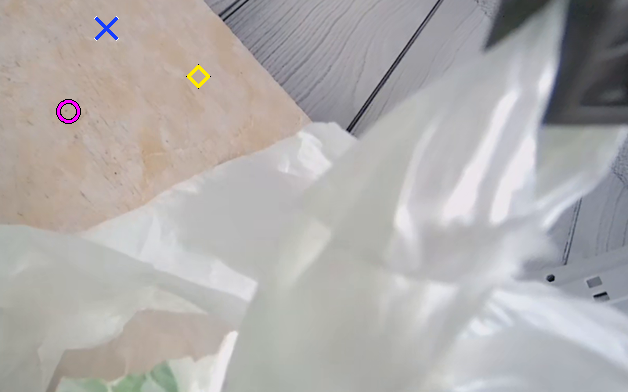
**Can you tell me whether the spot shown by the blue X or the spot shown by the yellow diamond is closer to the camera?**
The spot shown by the blue X, it seems.

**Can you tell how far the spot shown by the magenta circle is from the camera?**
About 38.3 cm from the camera.

